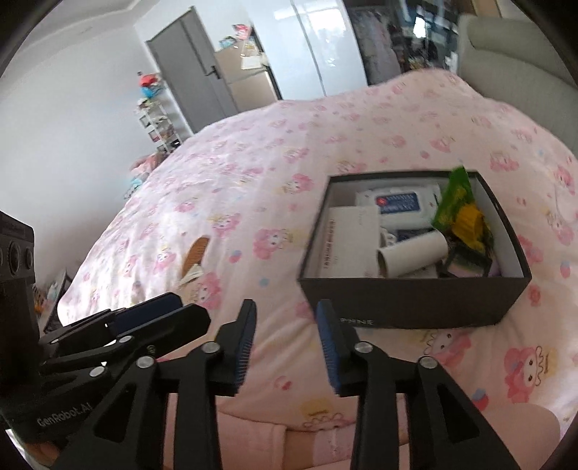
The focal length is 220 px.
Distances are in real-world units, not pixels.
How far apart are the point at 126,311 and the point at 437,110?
0.93 meters

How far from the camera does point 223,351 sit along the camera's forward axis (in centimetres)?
7.7

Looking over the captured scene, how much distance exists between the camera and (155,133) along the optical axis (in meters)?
2.04

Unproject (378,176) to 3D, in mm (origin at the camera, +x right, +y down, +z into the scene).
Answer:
(166, -127, 364)

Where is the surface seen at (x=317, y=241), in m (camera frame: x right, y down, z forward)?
(0.045, -0.009, 0.316)

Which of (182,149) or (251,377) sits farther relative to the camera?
(182,149)

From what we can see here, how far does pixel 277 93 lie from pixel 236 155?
1.38m

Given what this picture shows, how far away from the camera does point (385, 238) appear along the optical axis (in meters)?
0.31

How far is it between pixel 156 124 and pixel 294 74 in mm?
1681

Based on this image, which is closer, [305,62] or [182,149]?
[182,149]

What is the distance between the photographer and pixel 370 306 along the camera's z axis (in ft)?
0.83

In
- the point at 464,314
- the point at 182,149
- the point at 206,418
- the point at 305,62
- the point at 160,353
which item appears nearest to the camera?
the point at 206,418

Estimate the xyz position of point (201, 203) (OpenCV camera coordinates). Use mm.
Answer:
(-263, -137, 644)

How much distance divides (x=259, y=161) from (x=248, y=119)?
56.3 cm

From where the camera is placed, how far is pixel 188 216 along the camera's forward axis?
2.003ft

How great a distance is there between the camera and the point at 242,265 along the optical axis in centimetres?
43.4

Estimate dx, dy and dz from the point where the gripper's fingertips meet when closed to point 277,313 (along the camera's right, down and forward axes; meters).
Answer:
(-0.015, 0.069, 0.214)

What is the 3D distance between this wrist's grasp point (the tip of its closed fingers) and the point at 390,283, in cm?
13.8

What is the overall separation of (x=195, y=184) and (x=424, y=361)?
85.3 cm

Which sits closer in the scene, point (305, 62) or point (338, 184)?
point (338, 184)

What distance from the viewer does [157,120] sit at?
2.00 metres

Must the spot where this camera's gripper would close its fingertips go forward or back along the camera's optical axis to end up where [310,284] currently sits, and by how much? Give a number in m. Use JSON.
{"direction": "forward", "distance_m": 0.128}

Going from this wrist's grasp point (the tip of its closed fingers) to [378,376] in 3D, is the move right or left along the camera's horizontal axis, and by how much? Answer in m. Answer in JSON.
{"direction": "right", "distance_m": 0.029}

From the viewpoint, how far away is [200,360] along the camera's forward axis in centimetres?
6.9

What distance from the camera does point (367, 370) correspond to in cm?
6.5

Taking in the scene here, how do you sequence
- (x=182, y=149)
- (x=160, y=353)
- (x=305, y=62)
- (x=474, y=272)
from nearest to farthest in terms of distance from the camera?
(x=160, y=353) → (x=474, y=272) → (x=182, y=149) → (x=305, y=62)

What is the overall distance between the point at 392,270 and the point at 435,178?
0.21 meters
